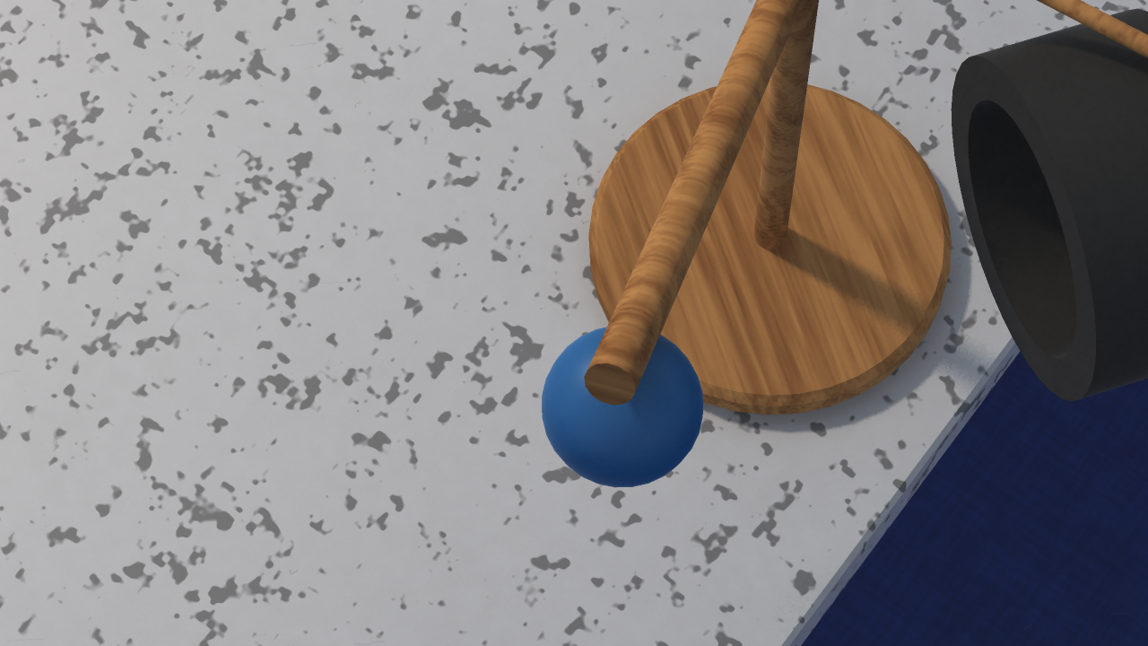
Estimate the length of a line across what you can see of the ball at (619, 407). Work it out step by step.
True size ≈ 3.9 cm
Opposite edges: (541, 396), (701, 420)
Apparent size = √((701 - 541)² + (420 - 396)²) = 162 px
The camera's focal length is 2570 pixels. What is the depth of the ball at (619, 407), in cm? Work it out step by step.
Distance = focal length × true size / apparent size = 2570 × 3.9 / 162 = 61.9 cm
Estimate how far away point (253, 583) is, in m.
0.894
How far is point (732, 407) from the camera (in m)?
0.911
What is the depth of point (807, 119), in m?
0.948
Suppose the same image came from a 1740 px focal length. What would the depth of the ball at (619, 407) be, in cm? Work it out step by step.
Distance = focal length × true size / apparent size = 1740 × 3.9 / 162 = 41.9 cm
